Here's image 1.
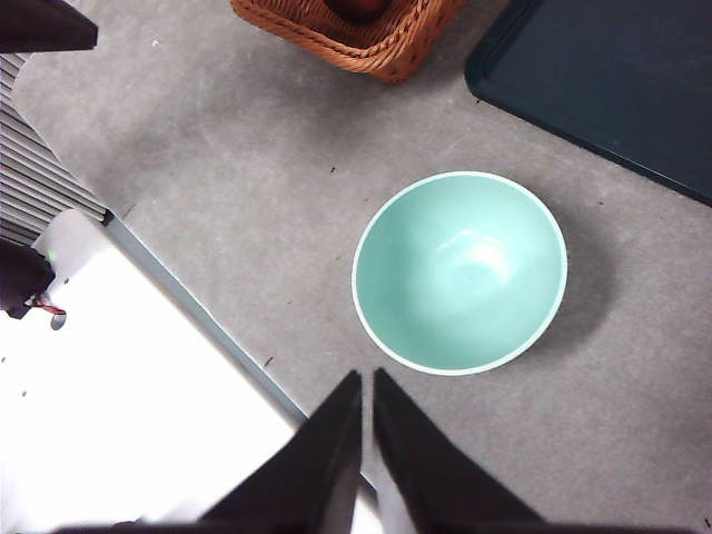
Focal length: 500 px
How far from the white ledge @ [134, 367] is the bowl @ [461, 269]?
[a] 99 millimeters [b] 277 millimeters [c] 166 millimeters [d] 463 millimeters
b
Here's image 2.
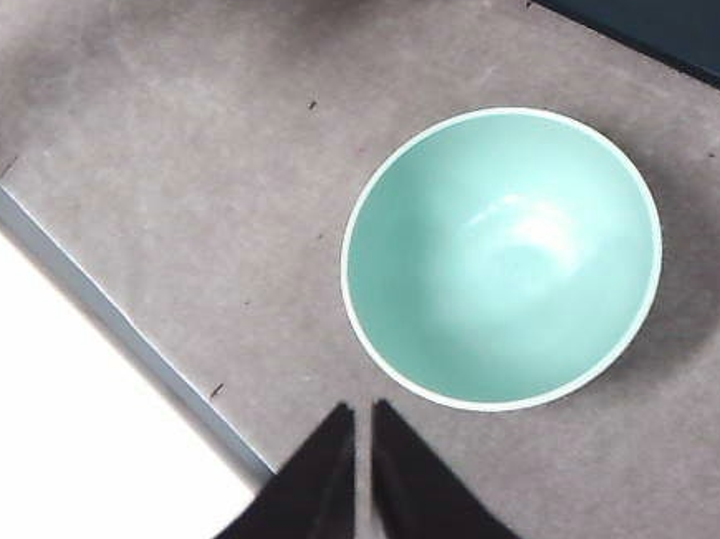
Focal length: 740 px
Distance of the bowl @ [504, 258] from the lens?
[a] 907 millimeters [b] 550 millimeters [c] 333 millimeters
c
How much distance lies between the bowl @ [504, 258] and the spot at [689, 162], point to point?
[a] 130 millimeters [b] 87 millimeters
b
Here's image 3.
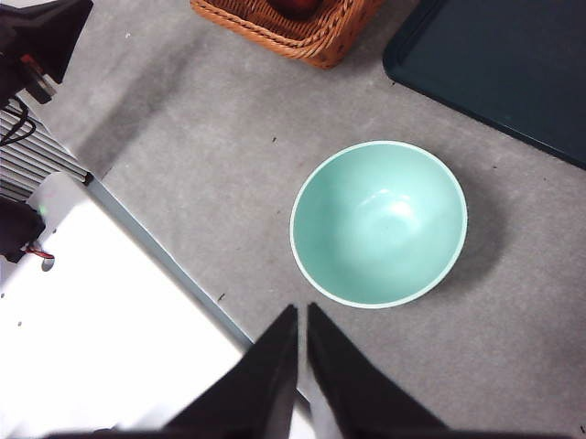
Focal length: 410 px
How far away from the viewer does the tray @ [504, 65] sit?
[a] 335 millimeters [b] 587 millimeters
a
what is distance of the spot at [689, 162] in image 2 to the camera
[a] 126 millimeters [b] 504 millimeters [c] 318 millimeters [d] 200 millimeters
c
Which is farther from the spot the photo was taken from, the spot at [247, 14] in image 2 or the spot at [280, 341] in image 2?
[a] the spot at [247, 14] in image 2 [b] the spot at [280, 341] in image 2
a
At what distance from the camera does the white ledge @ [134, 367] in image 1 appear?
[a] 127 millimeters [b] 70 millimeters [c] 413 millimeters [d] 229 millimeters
c
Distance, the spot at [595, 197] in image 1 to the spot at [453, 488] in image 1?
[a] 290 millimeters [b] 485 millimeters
a
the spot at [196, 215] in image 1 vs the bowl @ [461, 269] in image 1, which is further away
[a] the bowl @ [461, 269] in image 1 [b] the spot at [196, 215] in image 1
b
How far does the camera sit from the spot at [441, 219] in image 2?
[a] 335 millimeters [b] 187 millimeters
a
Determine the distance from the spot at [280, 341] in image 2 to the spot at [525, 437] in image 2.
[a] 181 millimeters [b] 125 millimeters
b
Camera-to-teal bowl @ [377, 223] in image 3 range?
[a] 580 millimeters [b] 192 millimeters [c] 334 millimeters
c
